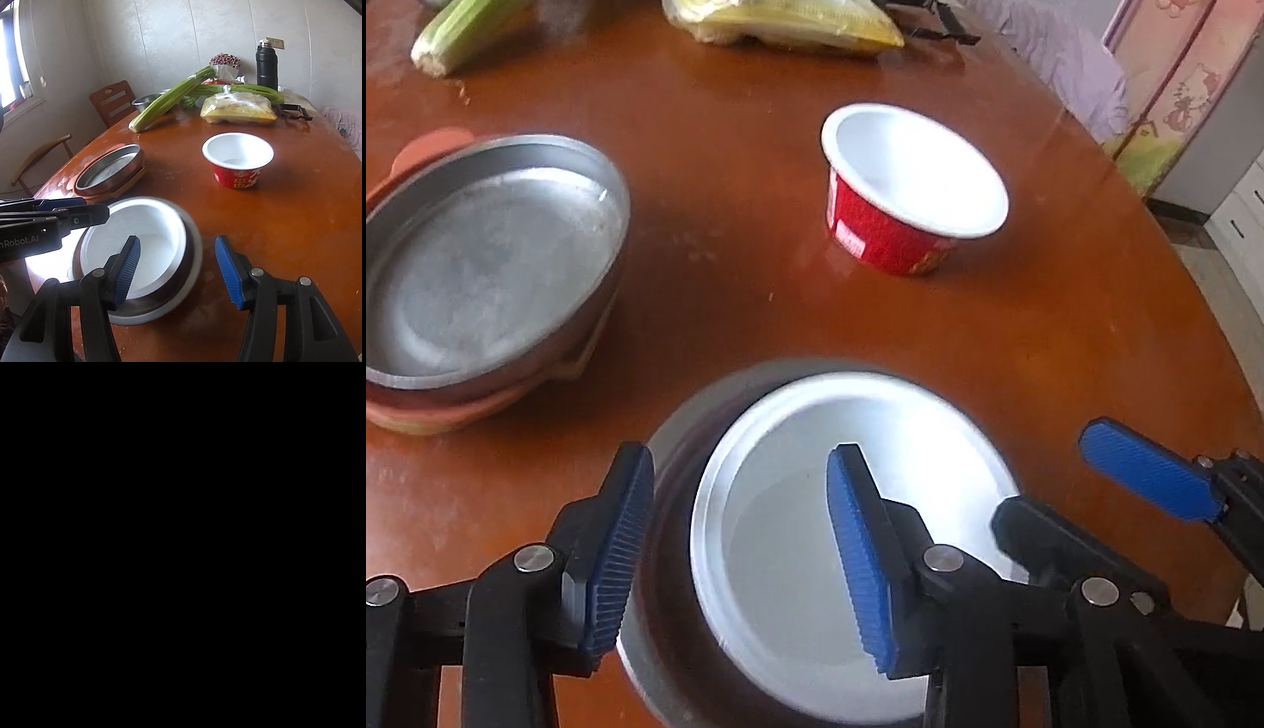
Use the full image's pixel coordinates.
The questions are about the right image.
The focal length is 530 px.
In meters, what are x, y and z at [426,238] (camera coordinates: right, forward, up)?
(-0.178, 0.193, 0.056)

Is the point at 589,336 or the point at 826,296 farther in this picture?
the point at 826,296

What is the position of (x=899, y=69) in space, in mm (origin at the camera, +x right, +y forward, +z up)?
(90, 459, 284)

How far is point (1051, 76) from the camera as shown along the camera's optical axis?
1181 mm

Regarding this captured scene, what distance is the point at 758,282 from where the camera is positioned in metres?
0.26

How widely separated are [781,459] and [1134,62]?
199.9 centimetres

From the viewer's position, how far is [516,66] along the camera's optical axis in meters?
0.31

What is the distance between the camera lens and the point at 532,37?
33.3 centimetres

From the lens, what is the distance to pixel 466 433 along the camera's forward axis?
0.17 meters

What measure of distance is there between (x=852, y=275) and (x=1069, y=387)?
14.5cm

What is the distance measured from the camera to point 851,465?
0.370 ft

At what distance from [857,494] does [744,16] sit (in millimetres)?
402

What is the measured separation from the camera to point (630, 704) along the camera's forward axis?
146 mm

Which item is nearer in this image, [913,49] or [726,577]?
[726,577]

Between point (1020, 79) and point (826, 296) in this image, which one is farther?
point (1020, 79)

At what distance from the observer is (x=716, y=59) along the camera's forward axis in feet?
1.23

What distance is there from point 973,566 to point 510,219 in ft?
0.74
